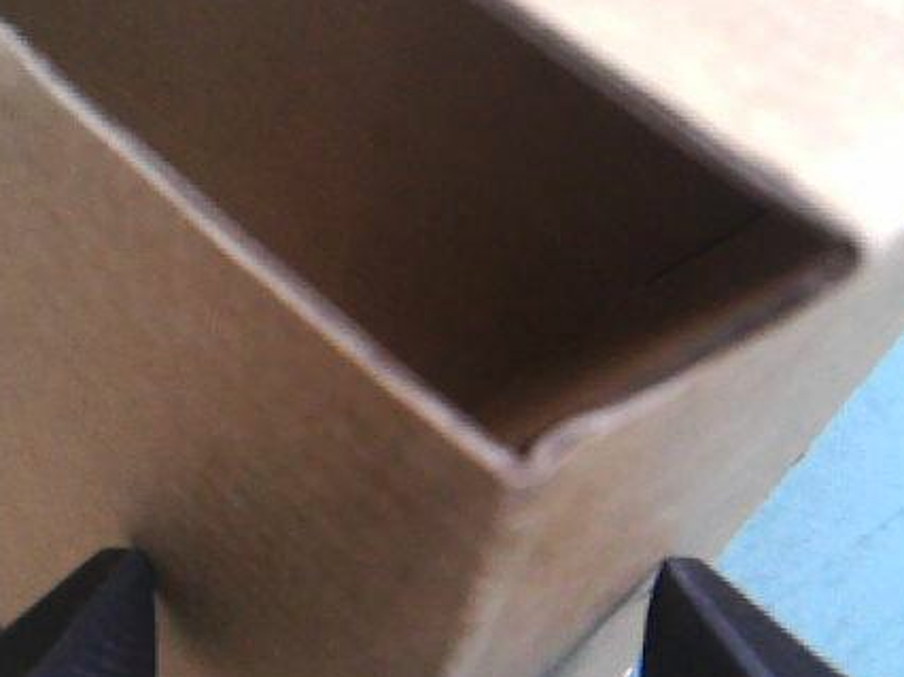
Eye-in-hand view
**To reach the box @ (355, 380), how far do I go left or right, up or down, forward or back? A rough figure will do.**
Left 0cm / up 5cm / back 4cm

